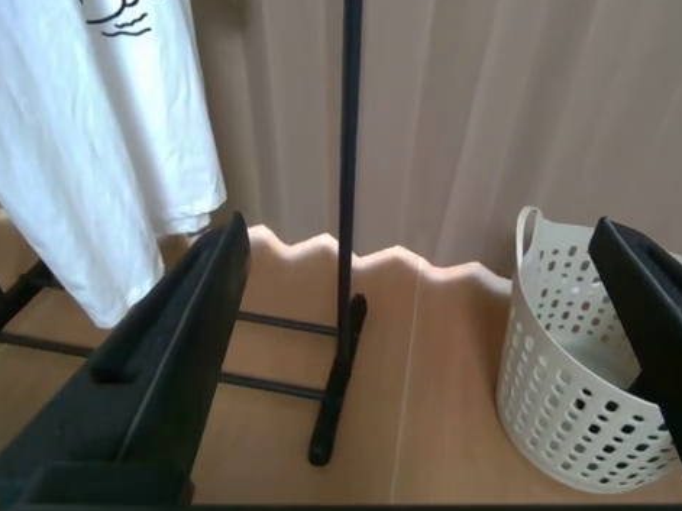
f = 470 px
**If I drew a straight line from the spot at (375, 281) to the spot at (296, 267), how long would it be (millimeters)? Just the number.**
206

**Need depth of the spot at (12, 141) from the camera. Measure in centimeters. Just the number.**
55

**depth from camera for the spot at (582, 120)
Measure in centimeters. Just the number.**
89

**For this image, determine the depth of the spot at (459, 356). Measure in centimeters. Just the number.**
100

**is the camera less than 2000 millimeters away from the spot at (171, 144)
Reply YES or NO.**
YES

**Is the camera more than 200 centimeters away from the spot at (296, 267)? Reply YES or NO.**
NO

